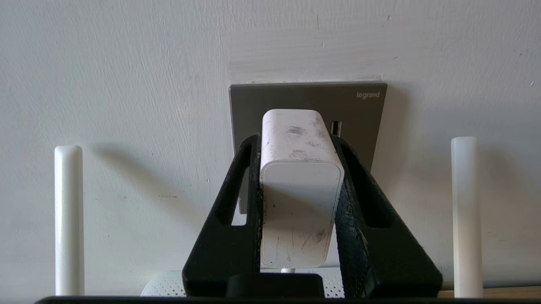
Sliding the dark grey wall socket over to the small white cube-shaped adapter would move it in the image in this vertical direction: down.
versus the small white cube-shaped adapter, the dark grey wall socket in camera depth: farther
